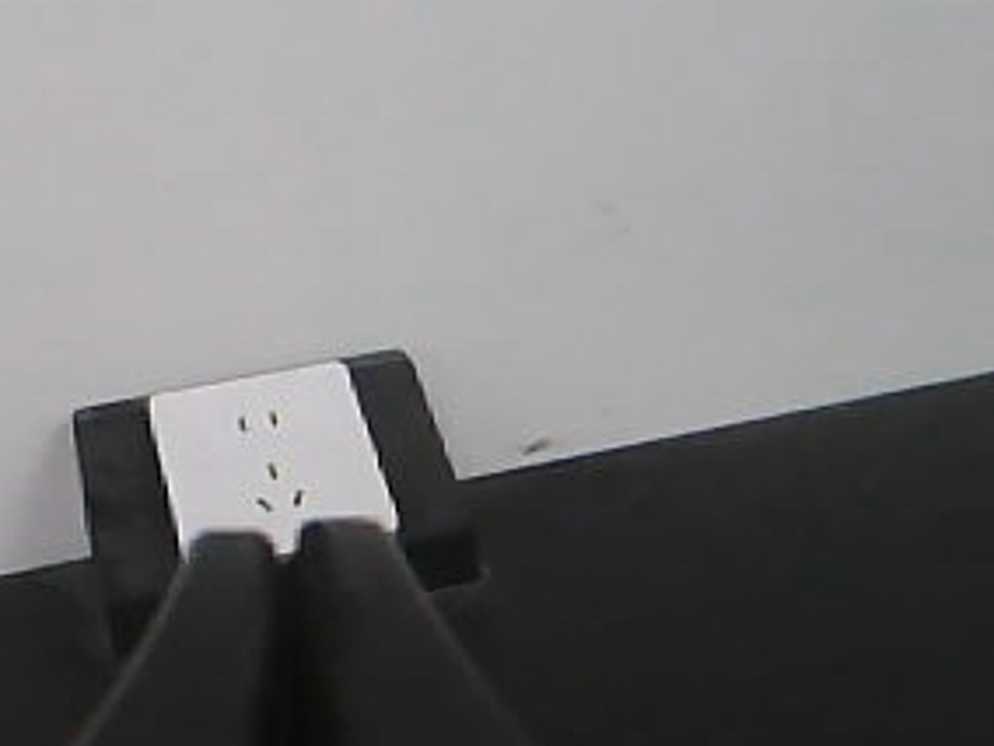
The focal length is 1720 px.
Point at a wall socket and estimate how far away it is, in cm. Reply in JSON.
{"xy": [271, 457], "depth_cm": 69.2}
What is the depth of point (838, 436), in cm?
76.6
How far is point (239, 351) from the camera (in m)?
0.736
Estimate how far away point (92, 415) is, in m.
0.715
